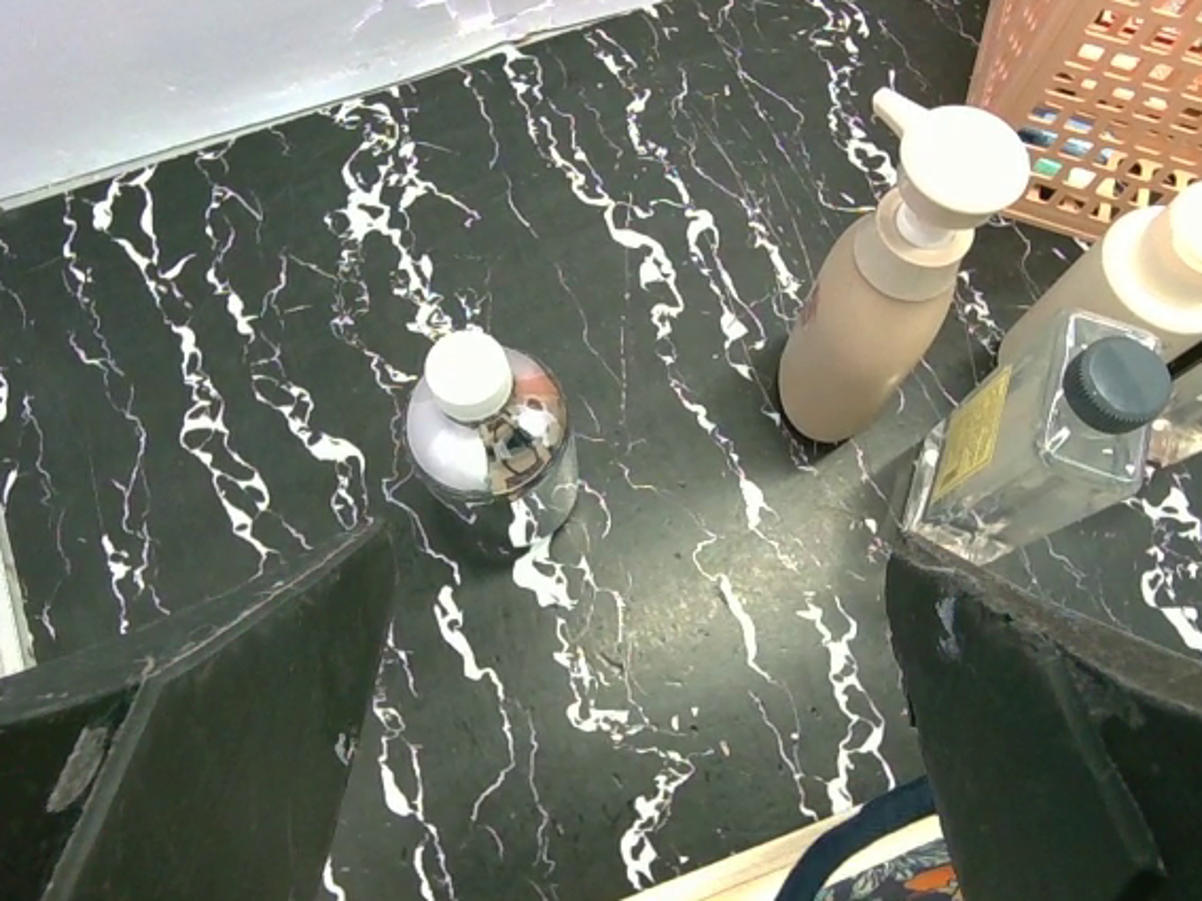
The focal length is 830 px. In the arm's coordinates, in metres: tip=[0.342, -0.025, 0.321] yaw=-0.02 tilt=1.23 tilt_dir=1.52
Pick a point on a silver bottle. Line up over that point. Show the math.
Silver bottle: pixel (488, 439)
Where the gripper would land: (606, 686)
Error right in the image ≈ -0.053 m
Error up in the image ≈ 0.087 m
Image right, in the arm's axes = (cos(yaw), sin(yaw)) = (cos(-0.02), sin(-0.02)) = (1.000, -0.020)
Image up, in the arm's axes = (-sin(yaw), cos(yaw)) = (0.020, 1.000)
Move = error right × image right + error up × image up = -0.053 × (1.000, -0.020) + 0.087 × (0.020, 1.000) = (-0.051, 0.088) m
Target = tip + move = (0.342, -0.025) + (-0.051, 0.088) = (0.291, 0.063) m
Length of the move = √((-0.051)² + 0.088²) = 0.102 m
Lined up to begin with (within 0.02 m)? 0.102 ≥ 0.02, so no
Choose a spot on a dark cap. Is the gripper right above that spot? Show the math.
Dark cap: pixel (1118, 384)
Where the gripper would land: (606, 686)
Error right in the image ≈ 0.184 m
Error up in the image ≈ 0.094 m
Image right, in the arm's axes = (cos(yaw), sin(yaw)) = (cos(-0.02), sin(-0.02)) = (1.000, -0.020)
Image up, in the arm's axes = (-sin(yaw), cos(yaw)) = (0.020, 1.000)
Move = error right × image right + error up × image up = 0.184 × (1.000, -0.020) + 0.094 × (0.020, 1.000) = (0.186, 0.090) m
Target = tip + move = (0.342, -0.025) + (0.186, 0.090) = (0.528, 0.065) m
Length of the move = √(0.186² + 0.090²) = 0.207 m
Lined up (within 0.02 m)? 0.207 ≥ 0.02, so no
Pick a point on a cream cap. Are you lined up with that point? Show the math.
Cream cap: pixel (965, 164)
Where the gripper would land: (606, 686)
Error right in the image ≈ 0.125 m
Error up in the image ≈ 0.169 m
Image right, in the arm's axes = (cos(yaw), sin(yaw)) = (cos(-0.02), sin(-0.02)) = (1.000, -0.020)
Image up, in the arm's axes = (-sin(yaw), cos(yaw)) = (0.020, 1.000)
Move = error right × image right + error up × image up = 0.125 × (1.000, -0.020) + 0.169 × (0.020, 1.000) = (0.128, 0.167) m
Target = tip + move = (0.342, -0.025) + (0.128, 0.167) = (0.470, 0.142) m
Length of the move = √(0.128² + 0.167²) = 0.210 m
Lined up (within 0.02 m)? 0.210 ≥ 0.02, so no
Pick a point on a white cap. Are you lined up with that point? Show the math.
White cap: pixel (1171, 270)
Where the gripper would land: (606, 686)
Error right in the image ≈ 0.246 m
Error up in the image ≈ 0.168 m
Image right, in the arm's axes = (cos(yaw), sin(yaw)) = (cos(-0.02), sin(-0.02)) = (1.000, -0.020)
Image up, in the arm's axes = (-sin(yaw), cos(yaw)) = (0.020, 1.000)
Move = error right × image right + error up × image up = 0.246 × (1.000, -0.020) + 0.168 × (0.020, 1.000) = (0.249, 0.163) m
Target = tip + move = (0.342, -0.025) + (0.249, 0.163) = (0.591, 0.138) m
Length of the move = √(0.249² + 0.163²) = 0.298 m
Lined up (within 0.02 m)? 0.298 ≥ 0.02, so no
